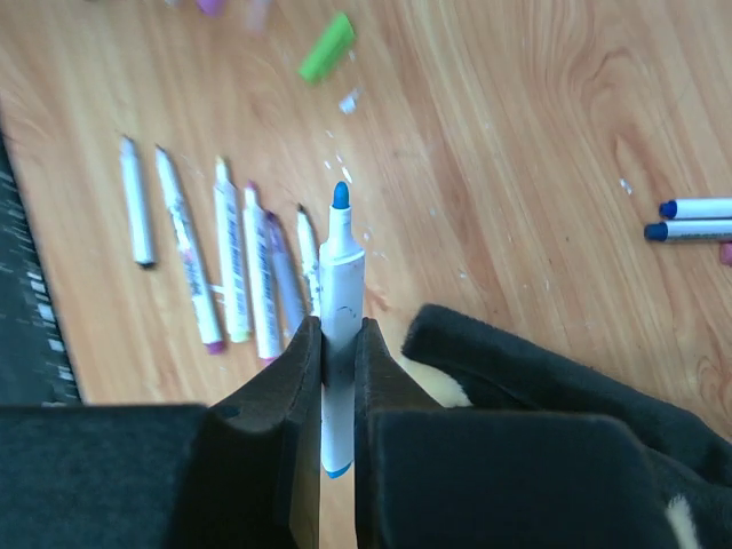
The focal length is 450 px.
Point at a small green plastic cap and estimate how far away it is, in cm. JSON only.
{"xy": [339, 34], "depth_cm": 25.1}
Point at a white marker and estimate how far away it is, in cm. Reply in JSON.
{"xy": [341, 254], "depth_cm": 11.6}
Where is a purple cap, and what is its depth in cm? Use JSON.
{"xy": [214, 348], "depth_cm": 26.5}
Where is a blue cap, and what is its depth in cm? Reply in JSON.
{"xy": [657, 231], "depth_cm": 22.7}
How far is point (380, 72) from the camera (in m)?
0.257
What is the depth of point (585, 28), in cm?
23.9
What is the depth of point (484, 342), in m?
0.229
